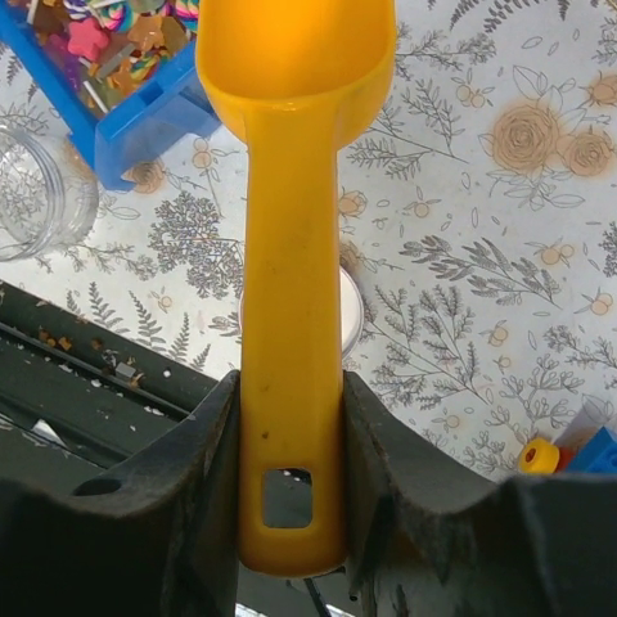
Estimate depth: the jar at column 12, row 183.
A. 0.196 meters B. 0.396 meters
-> B
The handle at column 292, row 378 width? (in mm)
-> 20 millimeters
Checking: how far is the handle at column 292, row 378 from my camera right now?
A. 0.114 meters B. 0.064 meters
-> A
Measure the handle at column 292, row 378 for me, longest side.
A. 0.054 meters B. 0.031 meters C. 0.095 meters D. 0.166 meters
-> C
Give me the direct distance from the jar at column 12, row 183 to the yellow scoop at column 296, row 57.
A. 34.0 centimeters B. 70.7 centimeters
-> A
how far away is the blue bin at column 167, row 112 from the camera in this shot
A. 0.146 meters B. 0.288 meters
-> B
